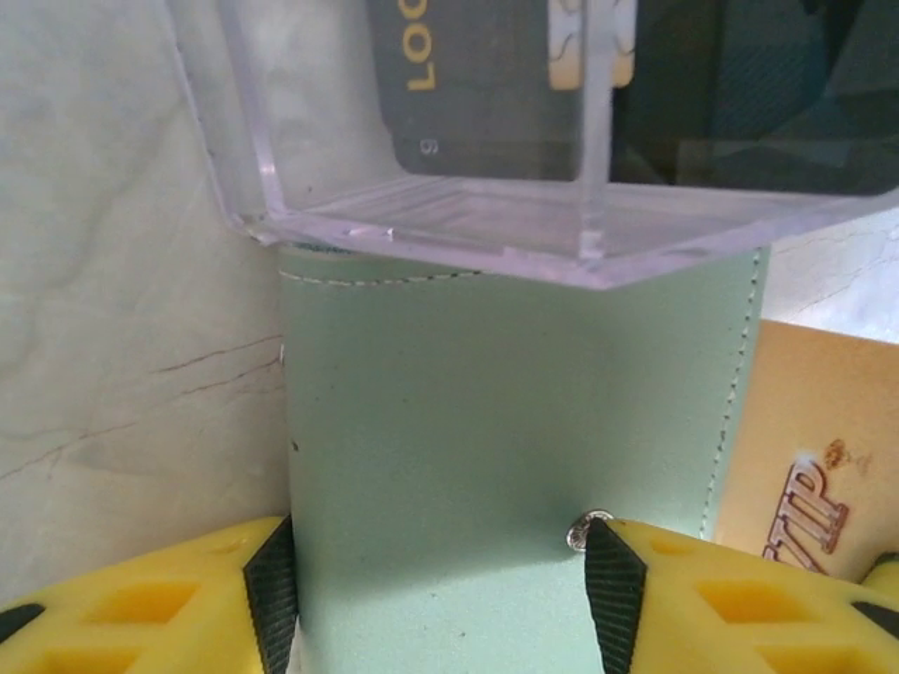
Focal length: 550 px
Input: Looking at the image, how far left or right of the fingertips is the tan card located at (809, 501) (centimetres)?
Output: 6.3cm to the right
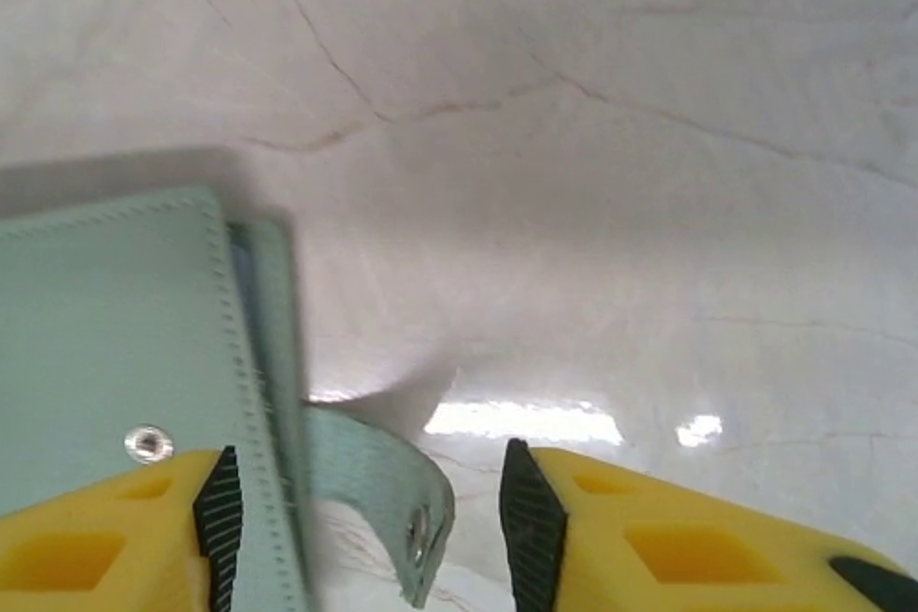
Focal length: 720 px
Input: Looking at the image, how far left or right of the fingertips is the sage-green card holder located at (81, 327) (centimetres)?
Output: 6.0cm to the left
